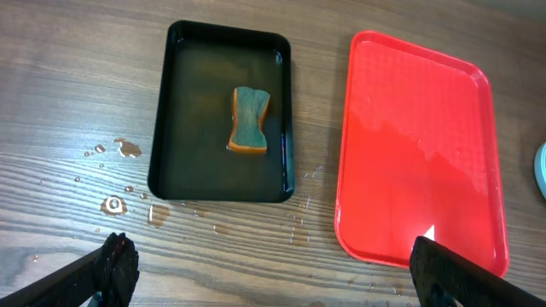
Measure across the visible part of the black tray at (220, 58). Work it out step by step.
True size ~ 25.7 cm
Opposite edges: (220, 199), (225, 26)
Size in pixels = sqrt((225 - 220)**2 + (199 - 26)**2) = 173 px
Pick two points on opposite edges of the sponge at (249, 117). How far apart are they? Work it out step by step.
True size ~ 9.4 cm
Opposite edges: (247, 151), (251, 88)
Size in pixels = sqrt((251 - 247)**2 + (151 - 88)**2) = 63 px
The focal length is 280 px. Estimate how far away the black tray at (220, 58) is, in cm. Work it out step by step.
Depth = focal length * true size / size in pixels = 280 * 25.7 / 173 = 41.6 cm
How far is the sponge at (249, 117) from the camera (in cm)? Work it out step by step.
Depth = focal length * true size / size in pixels = 280 * 9.4 / 63 = 41.8 cm
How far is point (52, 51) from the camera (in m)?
0.39
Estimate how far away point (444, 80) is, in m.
0.53
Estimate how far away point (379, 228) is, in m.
0.42
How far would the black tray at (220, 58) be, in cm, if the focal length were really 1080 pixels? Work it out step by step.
Depth = focal length * true size / size in pixels = 1080 * 25.7 / 173 = 160.4 cm
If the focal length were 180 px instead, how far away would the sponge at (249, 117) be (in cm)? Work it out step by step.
Depth = focal length * true size / size in pixels = 180 * 9.4 / 63 = 26.9 cm
